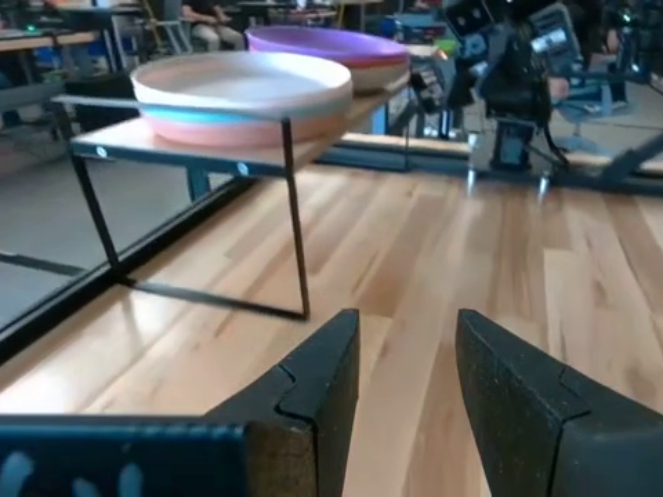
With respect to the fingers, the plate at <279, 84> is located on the left.
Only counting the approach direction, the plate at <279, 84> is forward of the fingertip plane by 0.388m.
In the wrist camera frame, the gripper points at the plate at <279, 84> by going up.
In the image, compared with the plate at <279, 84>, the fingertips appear lower.
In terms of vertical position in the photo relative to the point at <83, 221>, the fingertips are further down.
